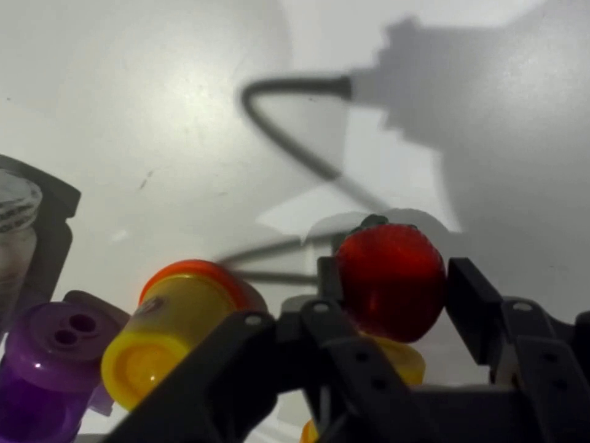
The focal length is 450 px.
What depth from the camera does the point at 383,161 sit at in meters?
0.195

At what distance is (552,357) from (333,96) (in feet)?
0.430

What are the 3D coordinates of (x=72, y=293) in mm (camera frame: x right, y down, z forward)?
(-110, 35, 228)

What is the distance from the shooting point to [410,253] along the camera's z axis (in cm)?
16.3

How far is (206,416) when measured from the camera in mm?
87

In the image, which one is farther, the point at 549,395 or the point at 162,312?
the point at 162,312

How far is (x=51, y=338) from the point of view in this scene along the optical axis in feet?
0.638

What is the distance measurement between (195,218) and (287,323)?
3.93 inches

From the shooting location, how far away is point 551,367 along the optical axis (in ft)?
0.300

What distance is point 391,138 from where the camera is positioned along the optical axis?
0.191 meters

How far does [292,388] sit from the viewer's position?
121 millimetres

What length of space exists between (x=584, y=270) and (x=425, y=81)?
113 mm

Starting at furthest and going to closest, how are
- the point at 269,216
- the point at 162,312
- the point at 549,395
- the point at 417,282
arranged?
the point at 269,216, the point at 162,312, the point at 417,282, the point at 549,395

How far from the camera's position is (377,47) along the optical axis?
0.182m

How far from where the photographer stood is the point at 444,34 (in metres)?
0.178

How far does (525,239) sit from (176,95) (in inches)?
6.54

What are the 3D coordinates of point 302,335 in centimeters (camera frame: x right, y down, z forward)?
(0.2, 3.0, 12.0)

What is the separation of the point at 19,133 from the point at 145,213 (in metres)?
0.065

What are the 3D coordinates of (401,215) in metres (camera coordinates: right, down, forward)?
(0.048, -0.003, 0.201)

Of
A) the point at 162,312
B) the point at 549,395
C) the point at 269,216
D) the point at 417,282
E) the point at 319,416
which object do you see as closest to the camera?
the point at 549,395

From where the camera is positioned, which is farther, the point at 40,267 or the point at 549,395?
the point at 40,267

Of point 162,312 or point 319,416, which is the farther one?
point 162,312

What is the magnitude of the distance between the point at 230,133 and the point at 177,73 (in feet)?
0.106
